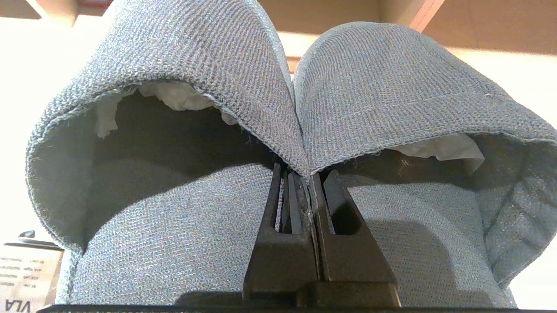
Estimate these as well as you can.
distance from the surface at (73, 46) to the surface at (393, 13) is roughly 78.7 centimeters
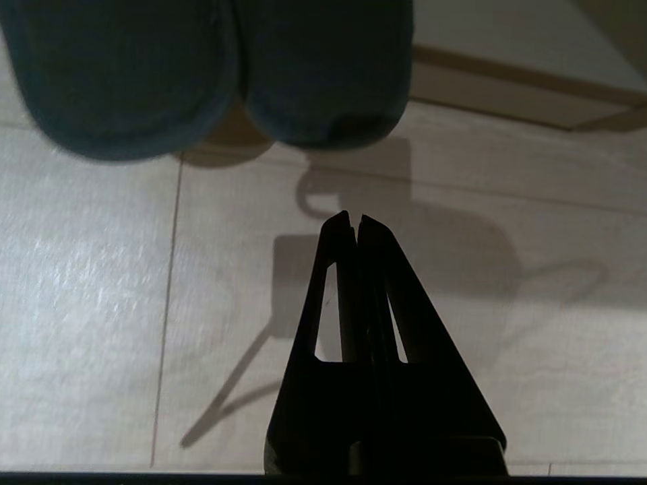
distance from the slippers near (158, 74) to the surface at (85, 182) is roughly 11.4 centimeters
